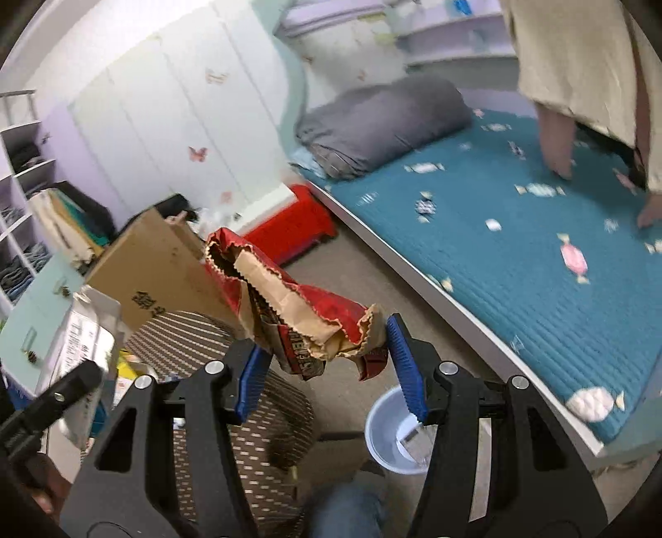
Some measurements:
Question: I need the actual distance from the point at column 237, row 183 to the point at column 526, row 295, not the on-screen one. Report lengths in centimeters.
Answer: 163.0 cm

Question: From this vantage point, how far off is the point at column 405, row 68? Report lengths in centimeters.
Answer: 150.8 cm

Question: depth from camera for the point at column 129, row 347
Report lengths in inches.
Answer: 15.9 in

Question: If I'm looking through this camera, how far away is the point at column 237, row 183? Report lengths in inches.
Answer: 61.1 in

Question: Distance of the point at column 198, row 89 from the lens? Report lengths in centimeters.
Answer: 115.3 cm

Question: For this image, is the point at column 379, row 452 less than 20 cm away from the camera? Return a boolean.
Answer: false

